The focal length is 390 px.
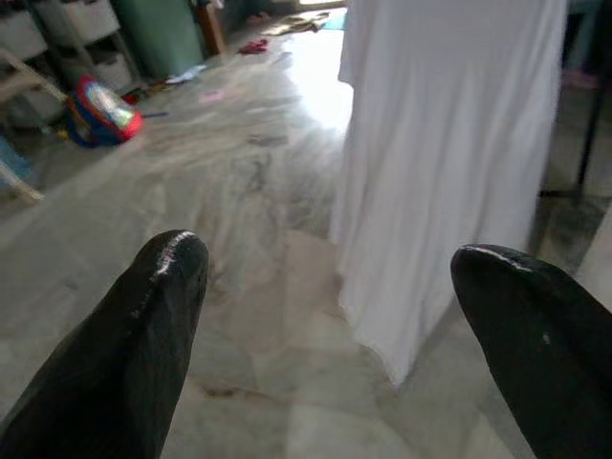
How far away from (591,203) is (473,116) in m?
0.805

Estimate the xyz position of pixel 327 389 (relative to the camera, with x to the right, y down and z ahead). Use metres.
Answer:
(0.040, 0.341, 0.819)

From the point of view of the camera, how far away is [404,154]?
614 millimetres

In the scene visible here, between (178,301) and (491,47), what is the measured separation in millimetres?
496

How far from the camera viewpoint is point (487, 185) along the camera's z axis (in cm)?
53.4

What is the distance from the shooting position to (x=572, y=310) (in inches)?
2.58

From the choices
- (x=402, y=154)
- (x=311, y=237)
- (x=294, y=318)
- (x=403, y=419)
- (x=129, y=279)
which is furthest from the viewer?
(x=311, y=237)

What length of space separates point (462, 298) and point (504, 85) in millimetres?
446

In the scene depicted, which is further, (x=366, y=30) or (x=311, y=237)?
(x=311, y=237)

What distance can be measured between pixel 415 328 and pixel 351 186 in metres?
0.302

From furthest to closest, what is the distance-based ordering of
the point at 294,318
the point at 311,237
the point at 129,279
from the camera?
the point at 311,237 > the point at 294,318 > the point at 129,279

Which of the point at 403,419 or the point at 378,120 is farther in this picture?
the point at 403,419

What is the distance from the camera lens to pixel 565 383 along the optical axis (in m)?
0.063

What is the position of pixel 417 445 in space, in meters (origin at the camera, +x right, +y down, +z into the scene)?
(0.205, 0.407, 0.723)

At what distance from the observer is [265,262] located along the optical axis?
3.572ft

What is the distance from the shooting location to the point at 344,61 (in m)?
0.715

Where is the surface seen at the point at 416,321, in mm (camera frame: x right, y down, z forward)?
(208, 180, 745)

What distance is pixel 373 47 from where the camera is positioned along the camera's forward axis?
1.918 ft

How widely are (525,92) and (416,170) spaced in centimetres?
19.4

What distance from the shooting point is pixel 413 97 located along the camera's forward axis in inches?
22.07

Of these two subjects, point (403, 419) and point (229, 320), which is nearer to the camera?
point (403, 419)

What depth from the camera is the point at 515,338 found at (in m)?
0.076

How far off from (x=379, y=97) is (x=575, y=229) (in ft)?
2.399
